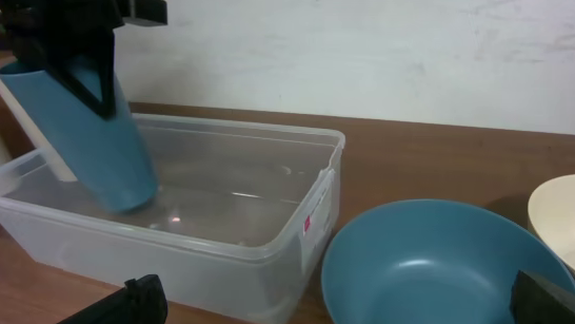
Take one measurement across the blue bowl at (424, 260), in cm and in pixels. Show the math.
Actual size ≈ 16.5 cm
Opposite edges: (322, 279), (573, 279)
Apparent size = 573 − 322 = 251 px
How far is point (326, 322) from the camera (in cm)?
28.0
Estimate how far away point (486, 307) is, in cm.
27.6
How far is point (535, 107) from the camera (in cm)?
54.3
